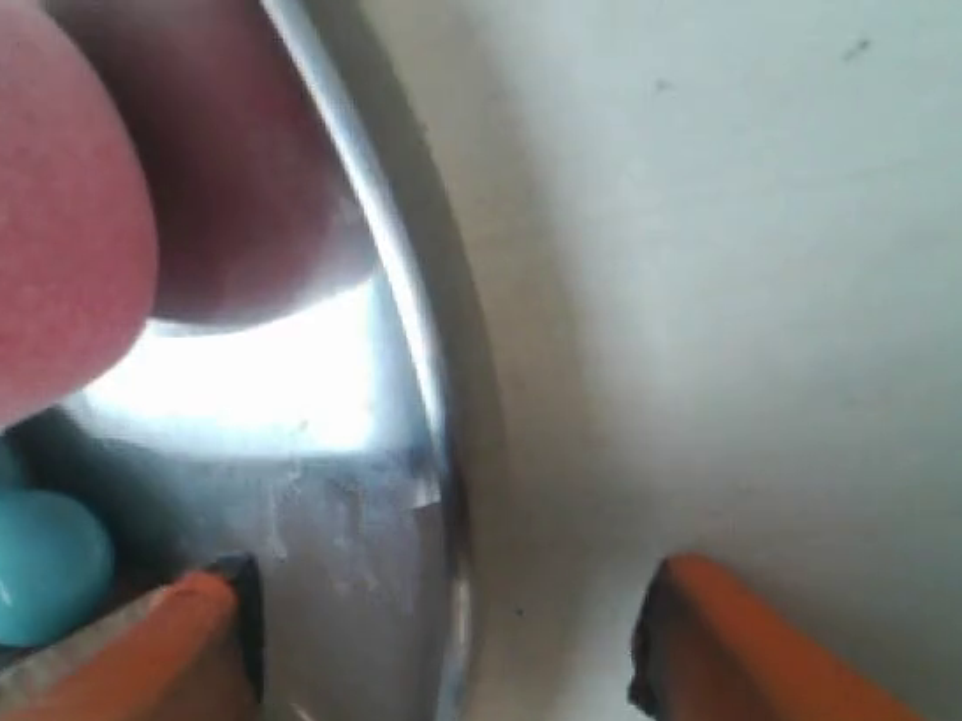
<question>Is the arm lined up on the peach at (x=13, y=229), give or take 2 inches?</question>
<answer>No.</answer>
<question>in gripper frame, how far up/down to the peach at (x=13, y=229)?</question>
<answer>Up 2.0 inches.</answer>
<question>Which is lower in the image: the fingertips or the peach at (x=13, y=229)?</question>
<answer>The fingertips.</answer>
